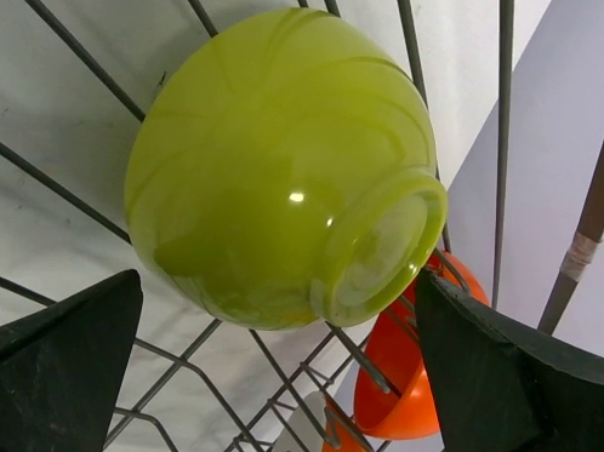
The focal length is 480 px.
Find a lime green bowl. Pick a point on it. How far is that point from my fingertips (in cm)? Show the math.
Where the fingertips would meet: pixel (275, 283), depth ≈ 14.9 cm
Lime green bowl: pixel (286, 199), depth ≈ 11.4 cm
Forward = object depth - fingertip depth = 11.4 - 14.9 = -3.5 cm
Right of the fingertips ≈ 0.4 cm
Down from the fingertips ≈ -2.4 cm
Straight-line distance = √(forward² + right² + down²) = √((-3.5)² + 0.4² + (-2.4)²) = 4.3 cm
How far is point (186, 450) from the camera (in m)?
0.299
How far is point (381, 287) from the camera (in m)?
0.149
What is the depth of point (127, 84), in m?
0.144
